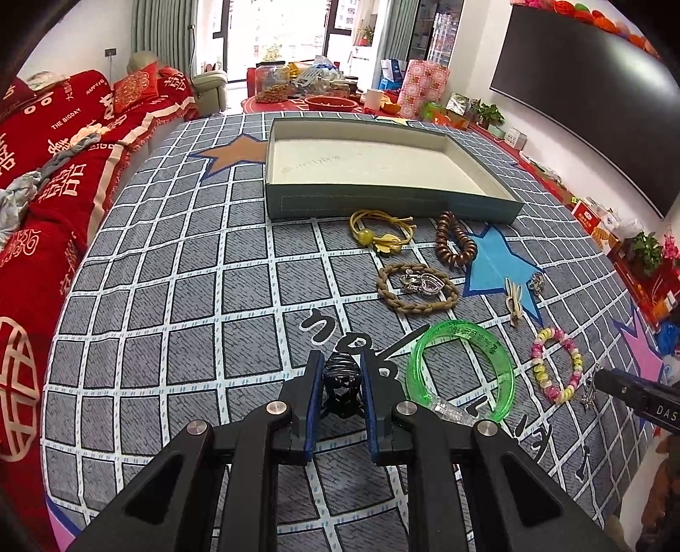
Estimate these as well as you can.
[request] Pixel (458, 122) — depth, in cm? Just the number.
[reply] 182
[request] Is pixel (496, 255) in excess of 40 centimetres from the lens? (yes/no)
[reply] No
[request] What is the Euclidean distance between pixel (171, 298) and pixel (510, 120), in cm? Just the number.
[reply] 271
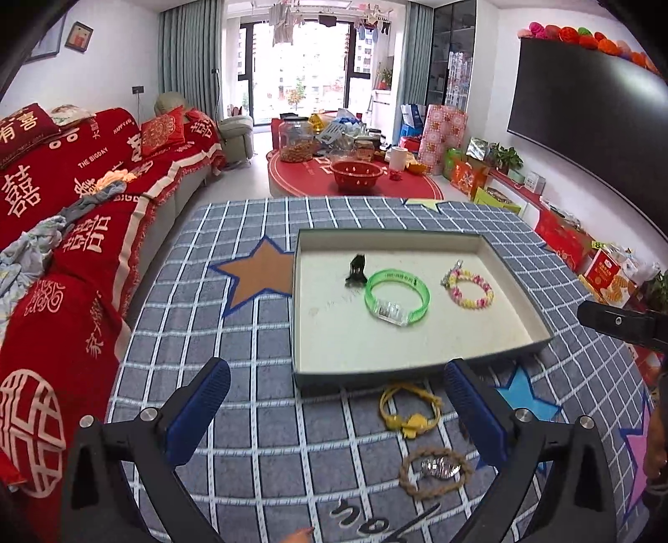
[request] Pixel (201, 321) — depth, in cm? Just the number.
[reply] 26
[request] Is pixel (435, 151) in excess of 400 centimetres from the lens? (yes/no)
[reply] No
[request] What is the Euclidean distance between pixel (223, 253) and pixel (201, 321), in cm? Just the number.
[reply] 13
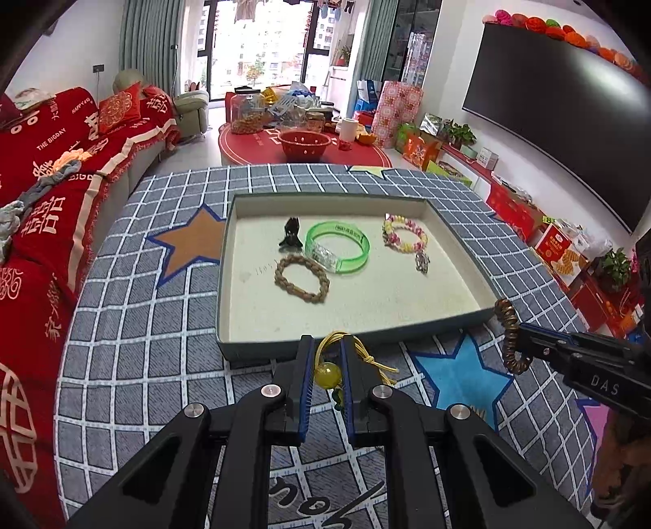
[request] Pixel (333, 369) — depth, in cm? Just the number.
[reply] 12
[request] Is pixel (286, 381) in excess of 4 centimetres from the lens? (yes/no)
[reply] Yes
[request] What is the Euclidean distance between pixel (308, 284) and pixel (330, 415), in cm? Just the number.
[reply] 13
